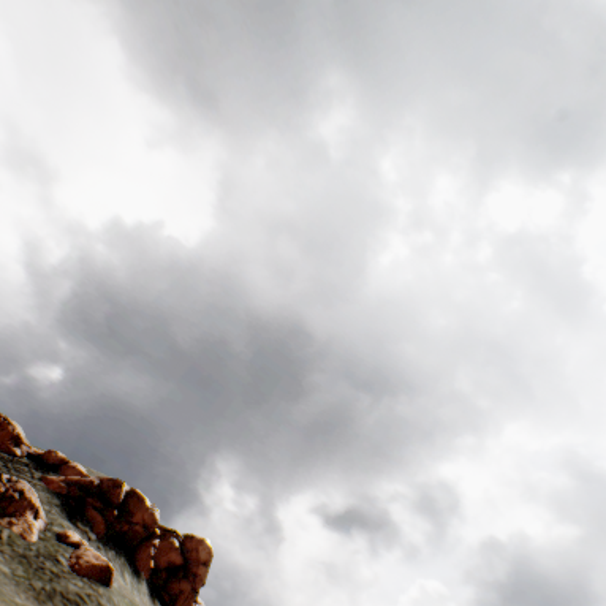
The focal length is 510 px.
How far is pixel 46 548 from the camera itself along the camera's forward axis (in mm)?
32370

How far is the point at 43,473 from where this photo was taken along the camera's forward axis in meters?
43.7

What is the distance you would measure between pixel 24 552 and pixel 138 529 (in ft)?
45.0

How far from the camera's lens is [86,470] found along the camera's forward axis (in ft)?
162

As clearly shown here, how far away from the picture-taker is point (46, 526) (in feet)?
115

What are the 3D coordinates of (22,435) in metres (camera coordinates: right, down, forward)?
(-24.12, 12.00, 47.36)

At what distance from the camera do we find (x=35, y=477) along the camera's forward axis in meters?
42.3

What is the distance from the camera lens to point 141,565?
42869 millimetres

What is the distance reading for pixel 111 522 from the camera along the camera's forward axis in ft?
138

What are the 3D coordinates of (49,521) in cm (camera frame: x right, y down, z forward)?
(-1673, 1498, 3595)

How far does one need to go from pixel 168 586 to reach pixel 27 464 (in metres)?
17.5

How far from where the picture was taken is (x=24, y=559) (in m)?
29.9

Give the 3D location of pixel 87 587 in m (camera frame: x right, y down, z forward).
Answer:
(-12.18, 16.70, 30.45)

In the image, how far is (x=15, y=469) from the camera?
42131mm
